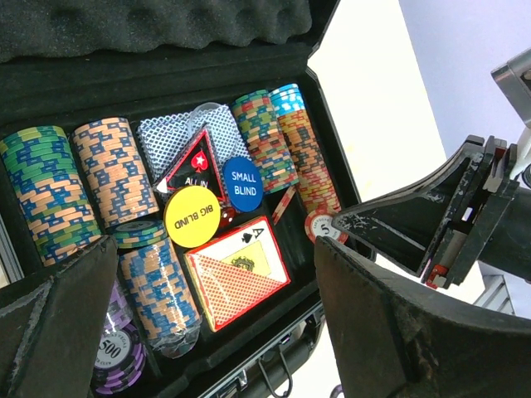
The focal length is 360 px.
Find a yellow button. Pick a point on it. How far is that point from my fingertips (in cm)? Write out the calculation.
Where the fingertips would meet: pixel (215, 245), depth: about 14.9 cm
Yellow button: pixel (192, 211), depth: about 27.1 cm
Forward = object depth - fingertip depth = 27.1 - 14.9 = 12.2 cm
Right of the fingertips: about -1.7 cm
Down from the fingertips: about -1.0 cm
Distance = sqrt(forward^2 + right^2 + down^2) = sqrt(12.2^2 + (-1.7)^2 + (-1.0)^2) = 12.4 cm
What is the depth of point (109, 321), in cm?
21.3
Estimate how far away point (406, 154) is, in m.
0.557
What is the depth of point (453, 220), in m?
0.240
